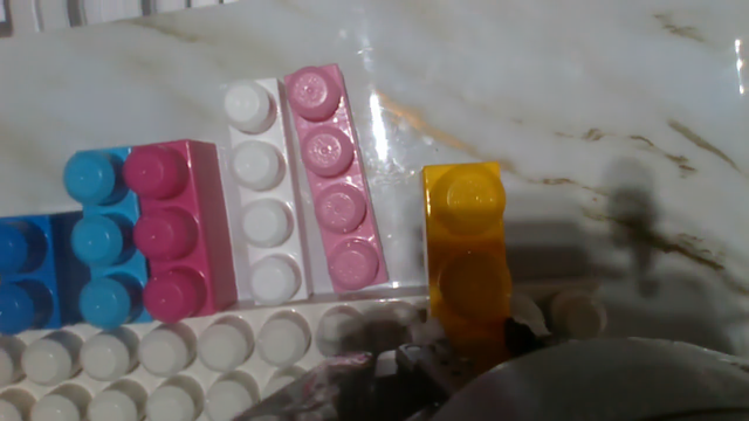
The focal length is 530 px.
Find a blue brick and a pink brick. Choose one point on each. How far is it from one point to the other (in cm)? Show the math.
Blue brick: pixel (110, 302), depth: about 26.5 cm
Pink brick: pixel (316, 89), depth: about 27.7 cm
Gap in the image plane: about 14.9 cm
Depth gap = 27.7 - 26.5 = 1.2 cm
Total distance = sqrt(gap in the image plane^2 + depth gap^2) = sqrt(14.9^2 + 1.2^2) = 14.9 cm
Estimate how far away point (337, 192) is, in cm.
28.4
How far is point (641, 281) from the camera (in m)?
0.31
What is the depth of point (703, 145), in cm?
30.7
